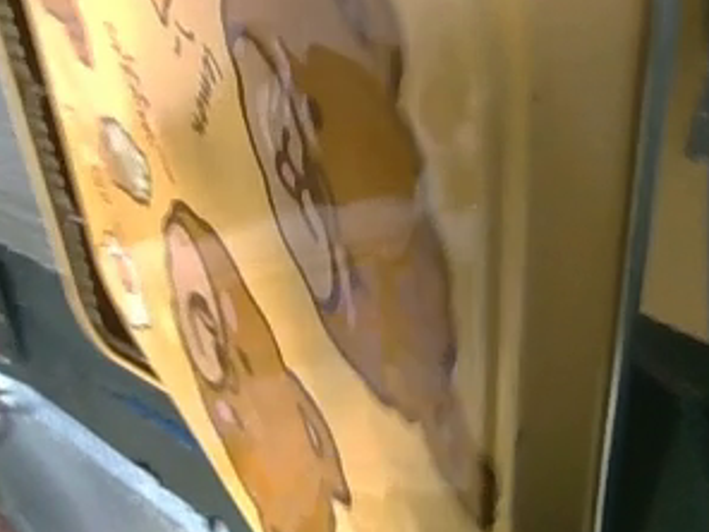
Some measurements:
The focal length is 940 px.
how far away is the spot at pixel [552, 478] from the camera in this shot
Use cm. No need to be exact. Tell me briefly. About 9 centimetres.
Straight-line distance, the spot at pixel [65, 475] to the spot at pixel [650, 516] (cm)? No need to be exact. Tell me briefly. Estimated: 54 centimetres.
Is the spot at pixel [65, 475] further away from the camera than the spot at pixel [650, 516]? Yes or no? yes
